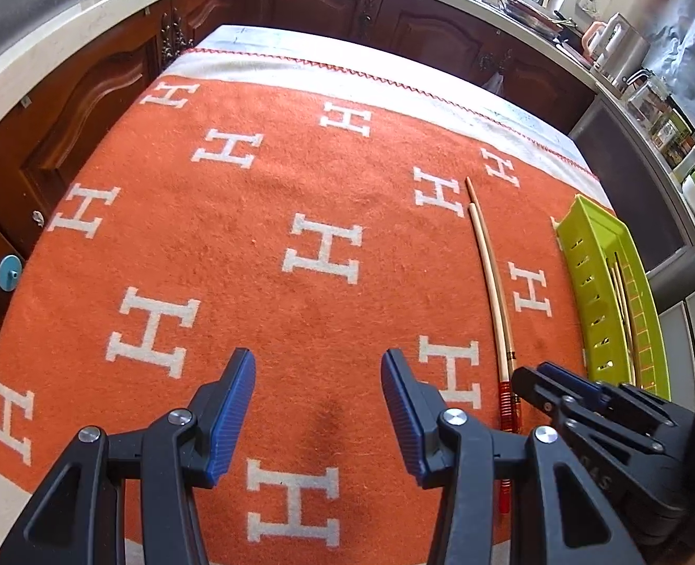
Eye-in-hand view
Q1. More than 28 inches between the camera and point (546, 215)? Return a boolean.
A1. False

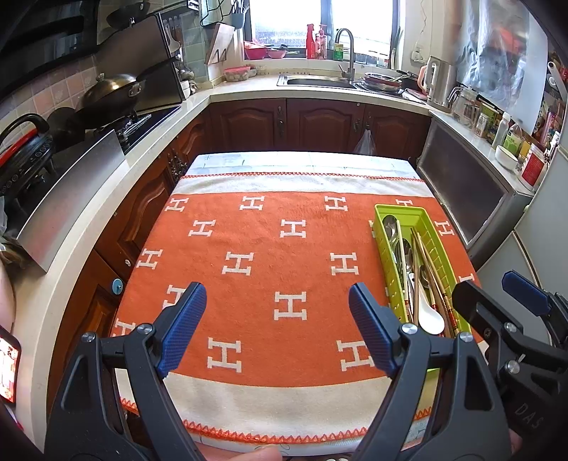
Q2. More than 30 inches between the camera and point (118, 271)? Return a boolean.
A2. False

